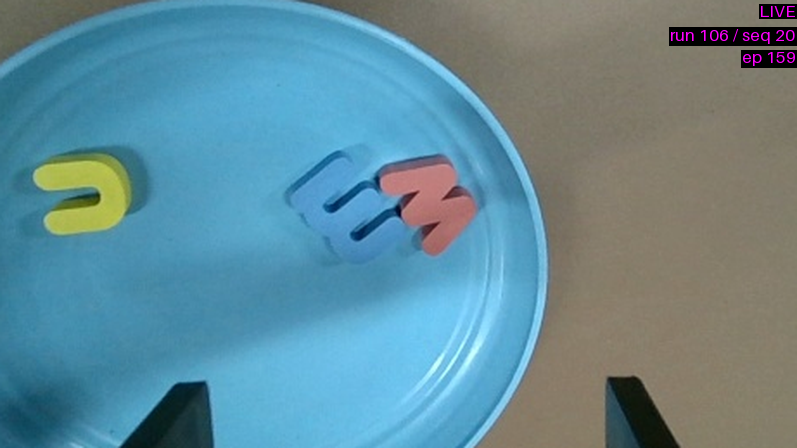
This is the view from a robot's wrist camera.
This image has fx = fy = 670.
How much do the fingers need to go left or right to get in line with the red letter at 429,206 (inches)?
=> Right: 0.1 in
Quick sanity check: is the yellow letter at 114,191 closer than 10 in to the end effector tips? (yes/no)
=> Yes
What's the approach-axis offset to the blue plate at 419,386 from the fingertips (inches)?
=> Approx. 3.4 in
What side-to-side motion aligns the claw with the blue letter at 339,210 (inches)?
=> Left: 1.0 in
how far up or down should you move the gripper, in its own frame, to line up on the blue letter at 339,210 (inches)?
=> Up: 1.2 in
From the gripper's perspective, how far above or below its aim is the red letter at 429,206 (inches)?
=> Up: 1.2 in
